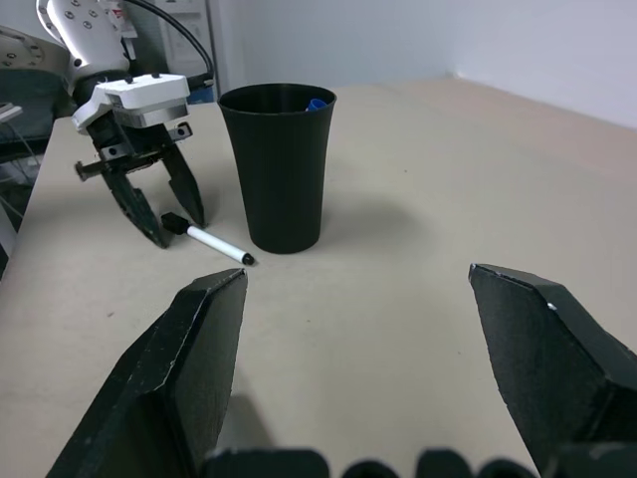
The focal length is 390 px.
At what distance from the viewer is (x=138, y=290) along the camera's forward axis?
26.4 centimetres

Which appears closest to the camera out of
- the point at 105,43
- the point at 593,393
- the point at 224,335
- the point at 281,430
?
the point at 593,393

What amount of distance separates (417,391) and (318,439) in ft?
0.182

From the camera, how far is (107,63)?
0.987 feet

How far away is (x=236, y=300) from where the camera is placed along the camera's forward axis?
3.76 inches

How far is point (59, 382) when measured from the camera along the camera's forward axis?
20.4cm

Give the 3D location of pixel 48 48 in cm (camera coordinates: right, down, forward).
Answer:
(-20.6, -14.8, 30.2)

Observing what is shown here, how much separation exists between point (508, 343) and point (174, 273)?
24.0 centimetres

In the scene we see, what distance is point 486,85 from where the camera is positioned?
2.528 feet

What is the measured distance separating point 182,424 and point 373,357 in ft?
0.538

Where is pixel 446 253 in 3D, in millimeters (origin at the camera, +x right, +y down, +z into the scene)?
(100, 11, 297)

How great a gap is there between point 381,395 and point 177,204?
25.1 centimetres

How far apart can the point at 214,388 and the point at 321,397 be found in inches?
5.08

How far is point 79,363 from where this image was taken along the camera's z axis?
0.702 ft

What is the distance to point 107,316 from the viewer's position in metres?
0.244

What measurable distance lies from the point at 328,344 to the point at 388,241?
11.6cm

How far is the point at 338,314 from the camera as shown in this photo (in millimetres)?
242

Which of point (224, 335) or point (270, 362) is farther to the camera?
point (270, 362)

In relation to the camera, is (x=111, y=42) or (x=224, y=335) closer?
(x=224, y=335)

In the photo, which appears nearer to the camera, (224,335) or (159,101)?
(224,335)

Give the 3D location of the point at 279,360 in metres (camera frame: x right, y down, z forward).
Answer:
(-0.019, 0.066, 0.212)

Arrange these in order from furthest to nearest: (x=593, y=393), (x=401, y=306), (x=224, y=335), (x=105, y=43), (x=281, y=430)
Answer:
(x=105, y=43)
(x=401, y=306)
(x=281, y=430)
(x=224, y=335)
(x=593, y=393)

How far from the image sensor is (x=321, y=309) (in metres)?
0.246
